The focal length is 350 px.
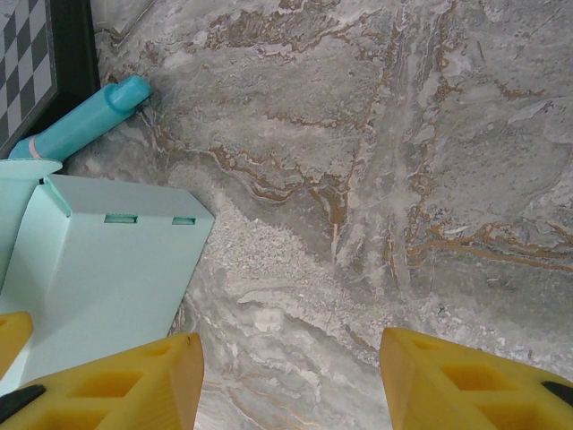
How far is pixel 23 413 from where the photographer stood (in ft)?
0.188

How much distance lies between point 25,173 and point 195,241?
10.9 centimetres

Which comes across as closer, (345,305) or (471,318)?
(471,318)

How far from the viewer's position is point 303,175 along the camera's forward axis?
21.5cm

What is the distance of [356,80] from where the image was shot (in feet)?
0.650

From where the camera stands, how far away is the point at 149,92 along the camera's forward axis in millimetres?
303

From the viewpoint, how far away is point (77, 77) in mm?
358

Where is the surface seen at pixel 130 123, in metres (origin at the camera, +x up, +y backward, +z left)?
(0.089, -0.334, 0.151)

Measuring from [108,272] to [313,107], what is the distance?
0.515 ft

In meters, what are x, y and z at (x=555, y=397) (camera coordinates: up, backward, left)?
(-0.031, -0.058, -0.045)

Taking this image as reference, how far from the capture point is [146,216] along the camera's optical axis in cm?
20.7

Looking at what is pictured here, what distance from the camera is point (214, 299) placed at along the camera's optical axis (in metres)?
0.252

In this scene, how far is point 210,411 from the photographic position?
0.247 m

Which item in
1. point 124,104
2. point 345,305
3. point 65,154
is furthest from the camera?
point 65,154

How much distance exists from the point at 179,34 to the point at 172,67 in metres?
0.029

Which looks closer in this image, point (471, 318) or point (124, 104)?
point (471, 318)

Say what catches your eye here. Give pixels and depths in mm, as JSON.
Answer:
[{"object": "black-and-white checkerboard", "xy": [22, 54], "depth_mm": 403}]

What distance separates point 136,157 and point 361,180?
22.7cm
